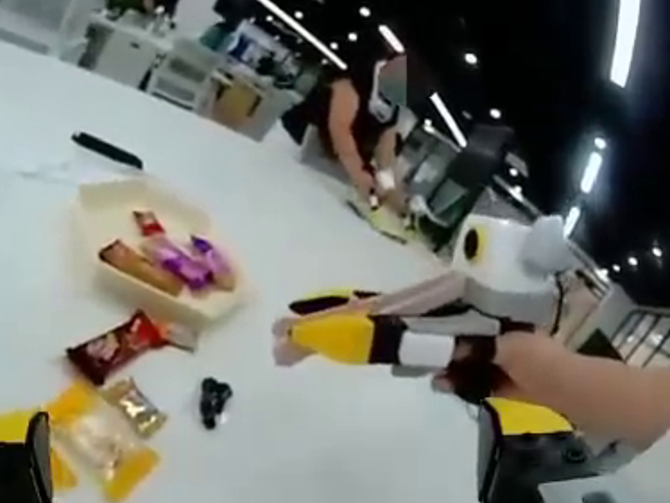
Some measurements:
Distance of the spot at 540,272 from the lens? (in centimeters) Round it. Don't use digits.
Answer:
Twenty-four centimetres.
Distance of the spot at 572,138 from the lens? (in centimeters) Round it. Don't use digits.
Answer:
Four hundred twenty-one centimetres.
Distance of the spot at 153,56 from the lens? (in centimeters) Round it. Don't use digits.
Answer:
Two hundred twenty-five centimetres.
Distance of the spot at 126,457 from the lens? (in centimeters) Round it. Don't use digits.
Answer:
Eighteen centimetres.
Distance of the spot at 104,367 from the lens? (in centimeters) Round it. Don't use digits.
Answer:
Twenty-one centimetres.
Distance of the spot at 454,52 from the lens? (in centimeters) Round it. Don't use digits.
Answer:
Four hundred fifty centimetres.
